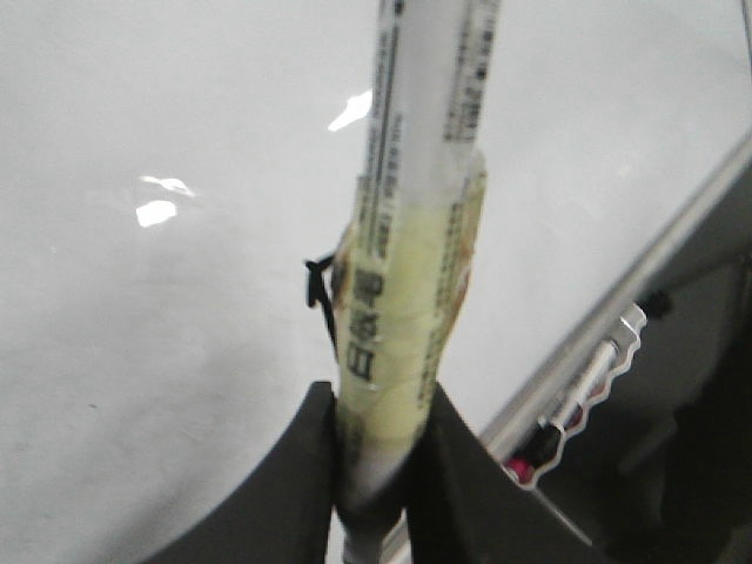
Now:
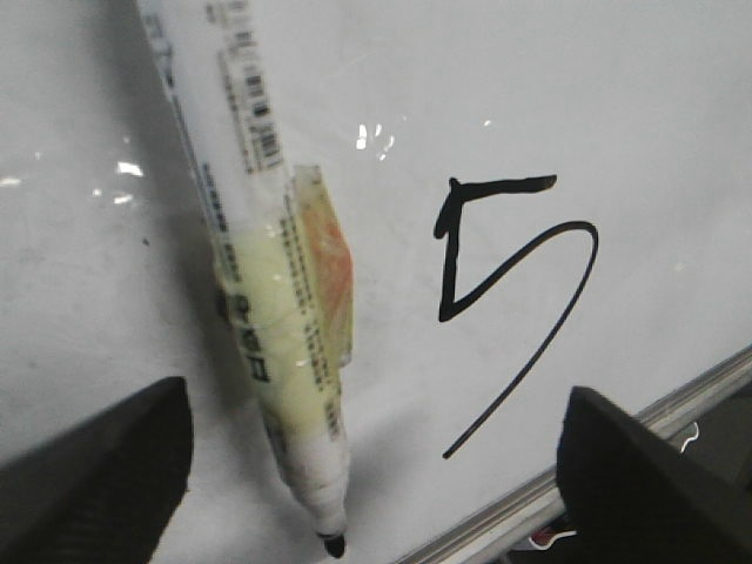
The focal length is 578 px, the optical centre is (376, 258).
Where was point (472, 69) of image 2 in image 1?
[282, 195]
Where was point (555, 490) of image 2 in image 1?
[483, 445]
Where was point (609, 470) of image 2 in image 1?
on the gripper
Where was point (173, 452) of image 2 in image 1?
on the gripper
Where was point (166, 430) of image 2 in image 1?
on the gripper
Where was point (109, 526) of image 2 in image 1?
on the gripper
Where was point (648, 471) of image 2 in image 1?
on the gripper
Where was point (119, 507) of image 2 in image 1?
on the gripper
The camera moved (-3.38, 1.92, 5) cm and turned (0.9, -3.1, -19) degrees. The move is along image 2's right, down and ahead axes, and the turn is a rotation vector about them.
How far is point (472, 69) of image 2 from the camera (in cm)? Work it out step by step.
In image 1: (282, 195)
Lens distortion: small
Without the rotation = (282, 195) rotated by (-0.9, 3.1, 19) degrees = (337, 183)
Parallax in x = 337 - 472 = -135 px
Pixels from centre = 337 - 376 = -39 px
Depth = (focal length * move right - pixels from centre * move ahead) / parallax = (578 * (-3.38) - (-39) * 5) / (-135) = (-1953.64 - (-195)) / (-135) = -1758.64 / (-135) = 13.0 cm
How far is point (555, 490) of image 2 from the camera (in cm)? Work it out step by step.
In image 1: (483, 445)
Lens distortion: small
Without the rotation = (483, 445) rotated by (-0.9, 3.1, 19) degrees = (446, 487)
Parallax in x = 446 - 555 = -109 px
Pixels from centre = 446 - 376 = 70 px
Depth = (focal length * move right - pixels from centre * move ahead) / parallax = (578 * (-3.38) - 70 * 5) / (-109) = (-1953.64 - 350) / (-109) = -2303.64 / (-109) = 21.1 cm
